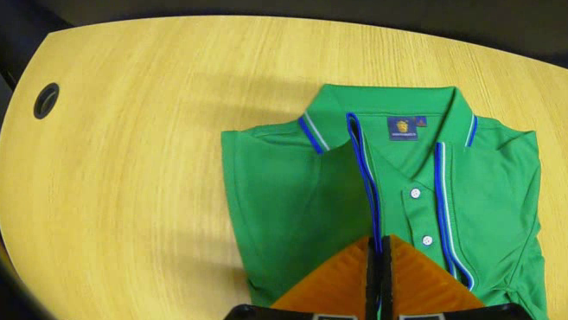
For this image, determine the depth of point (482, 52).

0.266 m, roughly.

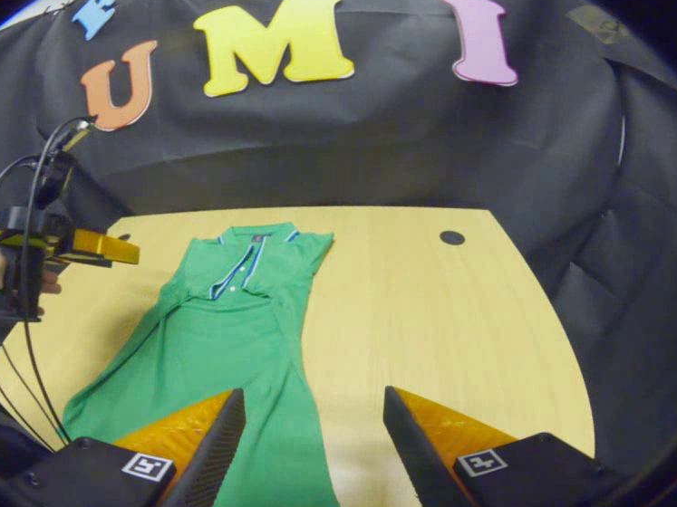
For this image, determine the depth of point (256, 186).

0.690 m, roughly.

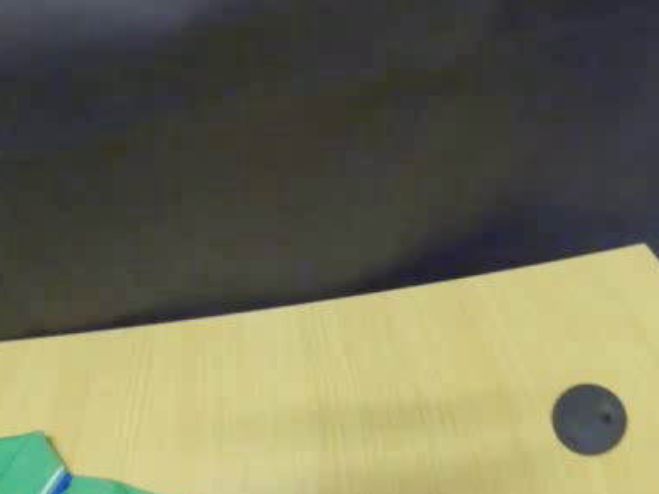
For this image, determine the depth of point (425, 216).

0.363 m, roughly.

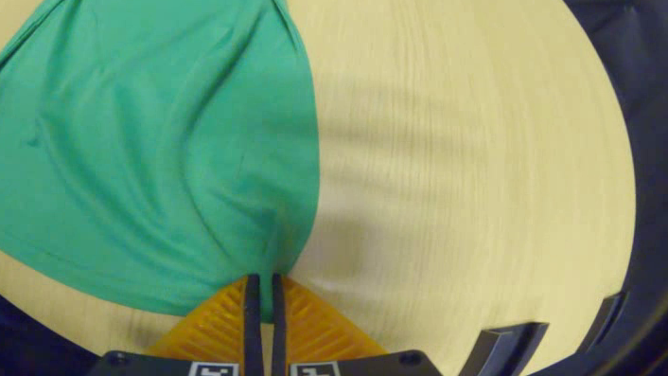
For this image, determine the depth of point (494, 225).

0.170 m, roughly.

